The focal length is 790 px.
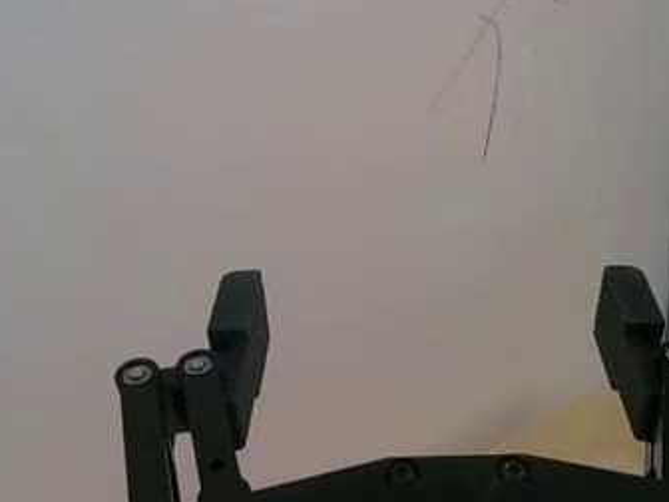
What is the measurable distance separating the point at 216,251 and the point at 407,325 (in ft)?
0.642

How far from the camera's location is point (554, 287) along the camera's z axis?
75.0 centimetres

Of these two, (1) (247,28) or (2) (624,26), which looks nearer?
(1) (247,28)

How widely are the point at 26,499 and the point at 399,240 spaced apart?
289 mm

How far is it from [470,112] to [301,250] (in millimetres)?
188

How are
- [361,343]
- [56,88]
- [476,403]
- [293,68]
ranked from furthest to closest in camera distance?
[476,403] → [361,343] → [293,68] → [56,88]

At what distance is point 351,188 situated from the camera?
0.524 metres

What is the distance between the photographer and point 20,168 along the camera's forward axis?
37.0 cm

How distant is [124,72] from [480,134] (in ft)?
1.011

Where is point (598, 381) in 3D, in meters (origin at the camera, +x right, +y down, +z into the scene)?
(0.298, 0.147, 0.863)

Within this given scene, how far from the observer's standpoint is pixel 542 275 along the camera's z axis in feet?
2.394

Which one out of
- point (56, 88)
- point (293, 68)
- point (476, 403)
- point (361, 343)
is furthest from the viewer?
point (476, 403)

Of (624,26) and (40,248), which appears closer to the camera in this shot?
(40,248)

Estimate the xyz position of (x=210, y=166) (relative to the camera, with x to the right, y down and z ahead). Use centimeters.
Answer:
(-6.8, -4.7, 44.2)

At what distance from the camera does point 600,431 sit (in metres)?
0.758

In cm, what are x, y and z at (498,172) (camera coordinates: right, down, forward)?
(13.7, -6.5, 64.1)

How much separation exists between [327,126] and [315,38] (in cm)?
5.6

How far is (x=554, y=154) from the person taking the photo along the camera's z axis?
0.697 m

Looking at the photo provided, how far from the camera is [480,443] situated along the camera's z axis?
71.1 centimetres

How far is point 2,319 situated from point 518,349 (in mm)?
477

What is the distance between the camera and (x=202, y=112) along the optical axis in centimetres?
42.9

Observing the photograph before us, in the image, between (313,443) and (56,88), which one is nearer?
(56,88)

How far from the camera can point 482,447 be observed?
2.350 ft
